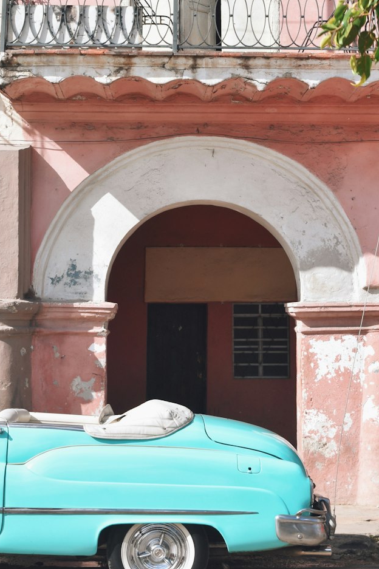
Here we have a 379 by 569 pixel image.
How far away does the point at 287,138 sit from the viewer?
8650 millimetres

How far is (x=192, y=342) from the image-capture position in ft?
38.7

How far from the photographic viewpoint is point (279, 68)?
8.00 meters

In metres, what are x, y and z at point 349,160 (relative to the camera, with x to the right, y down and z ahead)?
(1.62, -1.26, 8.70)

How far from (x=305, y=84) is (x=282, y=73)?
0.86ft

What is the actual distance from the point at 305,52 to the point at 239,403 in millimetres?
5064

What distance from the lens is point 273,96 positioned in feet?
27.4

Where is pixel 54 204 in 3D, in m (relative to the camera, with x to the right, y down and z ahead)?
(-1.34, -0.80, 8.58)

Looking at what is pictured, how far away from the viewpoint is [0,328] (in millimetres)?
8193

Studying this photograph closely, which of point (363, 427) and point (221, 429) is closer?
point (221, 429)

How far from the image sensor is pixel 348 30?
17.4 ft

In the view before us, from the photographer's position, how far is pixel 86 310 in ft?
27.7

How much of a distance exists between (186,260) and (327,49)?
12.7ft

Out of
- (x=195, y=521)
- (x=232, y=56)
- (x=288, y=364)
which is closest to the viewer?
(x=195, y=521)

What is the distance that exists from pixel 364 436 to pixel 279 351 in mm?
3285

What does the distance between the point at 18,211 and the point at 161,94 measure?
5.79 feet

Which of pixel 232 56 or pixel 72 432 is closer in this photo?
pixel 72 432

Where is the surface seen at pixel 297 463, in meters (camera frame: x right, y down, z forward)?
(0.70, 1.15, 5.69)

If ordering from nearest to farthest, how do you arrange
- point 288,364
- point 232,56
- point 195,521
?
point 195,521 < point 232,56 < point 288,364

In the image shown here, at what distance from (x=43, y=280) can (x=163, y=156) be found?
171cm

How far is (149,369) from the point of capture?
38.6 feet

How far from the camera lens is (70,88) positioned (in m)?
8.04

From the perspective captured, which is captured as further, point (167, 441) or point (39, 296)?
point (39, 296)
